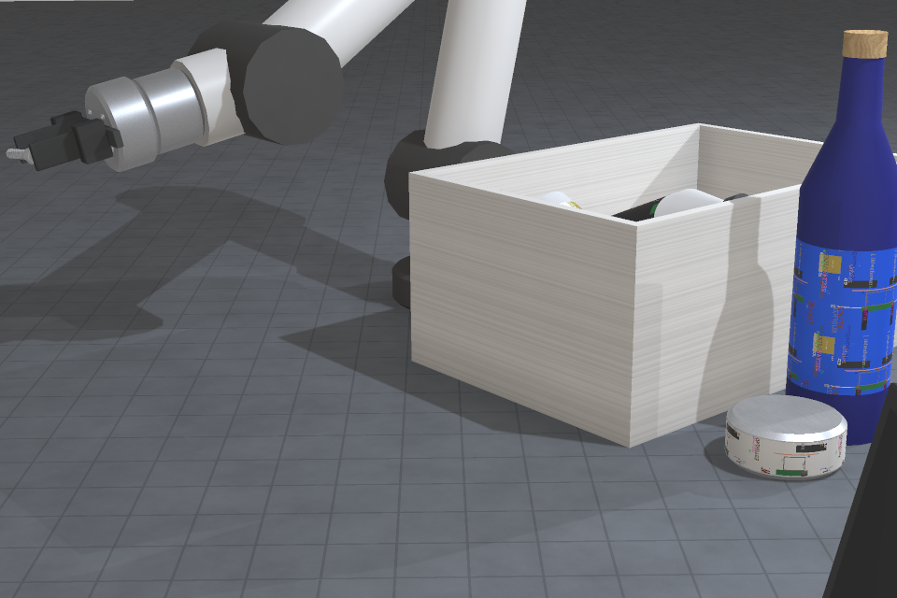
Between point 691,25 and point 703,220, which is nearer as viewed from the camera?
point 703,220

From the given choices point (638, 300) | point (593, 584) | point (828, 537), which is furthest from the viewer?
point (638, 300)

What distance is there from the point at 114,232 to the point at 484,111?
581 millimetres

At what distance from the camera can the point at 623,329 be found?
3.227 feet

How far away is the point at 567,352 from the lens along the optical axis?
1.03 m

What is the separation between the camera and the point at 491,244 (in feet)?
3.54

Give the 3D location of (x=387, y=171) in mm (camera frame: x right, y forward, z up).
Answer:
(-62, 1353, 128)

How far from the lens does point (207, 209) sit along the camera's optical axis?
1.77 meters

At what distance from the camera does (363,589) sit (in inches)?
31.57

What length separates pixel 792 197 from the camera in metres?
1.07

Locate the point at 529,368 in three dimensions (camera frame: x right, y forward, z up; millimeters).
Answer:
(65, 1073, -56)

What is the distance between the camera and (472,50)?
128.9 cm

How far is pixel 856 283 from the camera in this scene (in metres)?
0.97

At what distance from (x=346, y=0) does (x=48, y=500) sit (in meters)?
0.50

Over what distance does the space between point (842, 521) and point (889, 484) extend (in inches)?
13.26

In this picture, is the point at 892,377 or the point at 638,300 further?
the point at 892,377

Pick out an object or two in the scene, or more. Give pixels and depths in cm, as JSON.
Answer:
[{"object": "can", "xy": [786, 437], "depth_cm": 93.5}]

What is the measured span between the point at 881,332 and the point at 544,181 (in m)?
0.37
